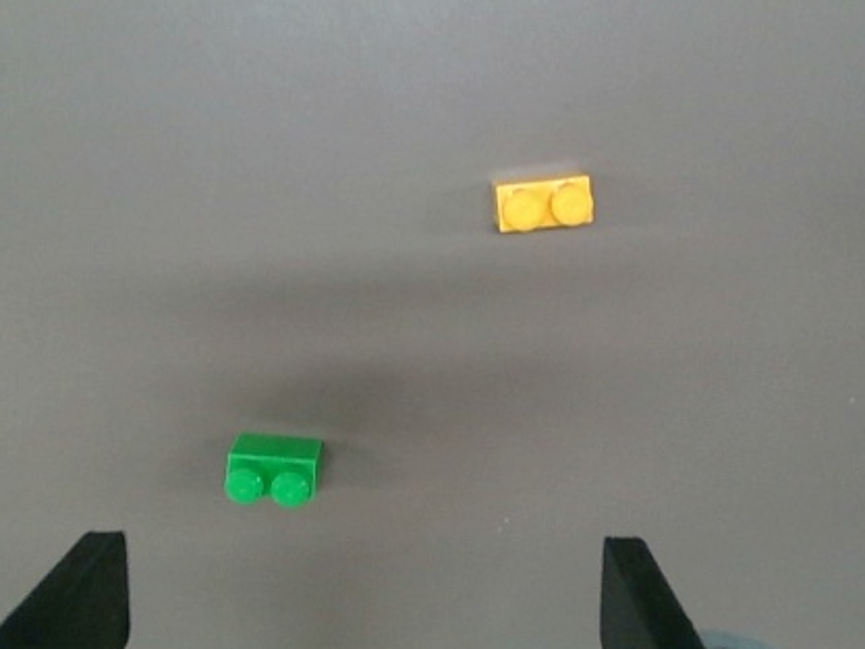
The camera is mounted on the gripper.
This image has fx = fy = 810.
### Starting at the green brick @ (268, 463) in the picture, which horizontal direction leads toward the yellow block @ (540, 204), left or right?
right

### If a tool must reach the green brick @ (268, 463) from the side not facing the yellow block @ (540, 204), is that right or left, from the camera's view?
left

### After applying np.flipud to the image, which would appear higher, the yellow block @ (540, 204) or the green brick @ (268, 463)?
the green brick

